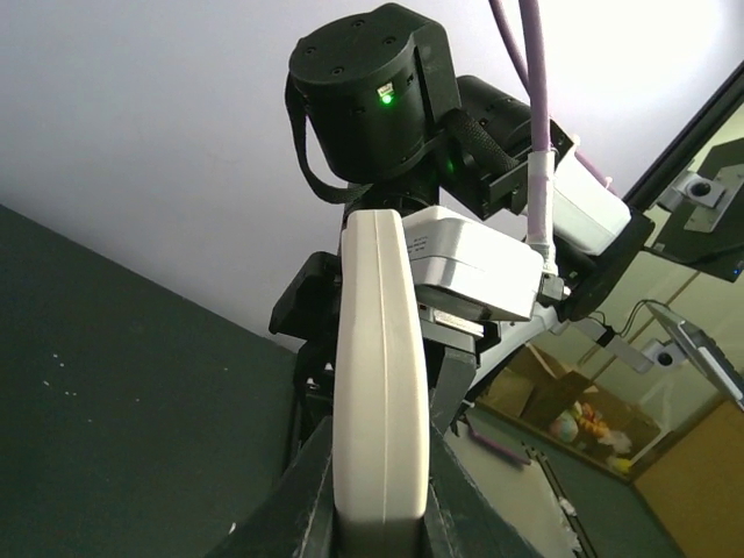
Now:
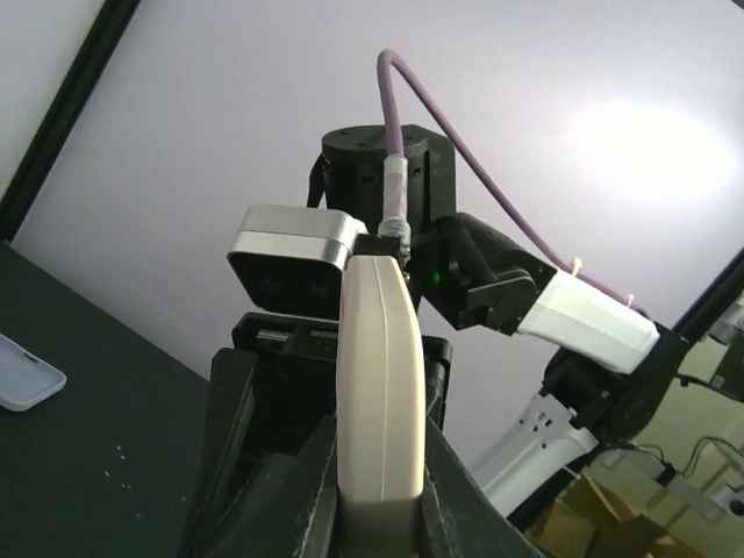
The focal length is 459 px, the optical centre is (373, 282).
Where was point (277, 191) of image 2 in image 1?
[199, 56]
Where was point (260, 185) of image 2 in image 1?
[178, 49]
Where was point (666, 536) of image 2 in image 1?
[592, 386]
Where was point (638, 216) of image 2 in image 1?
[600, 78]
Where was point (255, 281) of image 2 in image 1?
moved
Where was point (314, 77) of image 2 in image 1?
out of view
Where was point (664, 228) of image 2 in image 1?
[625, 91]
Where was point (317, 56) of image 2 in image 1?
out of view
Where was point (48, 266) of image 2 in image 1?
out of view
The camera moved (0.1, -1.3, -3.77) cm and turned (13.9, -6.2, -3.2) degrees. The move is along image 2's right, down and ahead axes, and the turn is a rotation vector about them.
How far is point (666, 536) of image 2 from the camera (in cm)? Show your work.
In image 1: (592, 386)
Lens distortion: small
Corrected for the turn = (592, 386) rotated by (-13.9, 6.2, 3.2) degrees = (672, 540)
Shift in x = 672 − 666 = 6 px, too small to triangulate
Depth by eye ≈ 288.6 cm
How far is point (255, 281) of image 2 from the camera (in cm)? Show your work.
In image 1: it moved, so can't triangulate
Depth by eye ≈ 17.4 cm
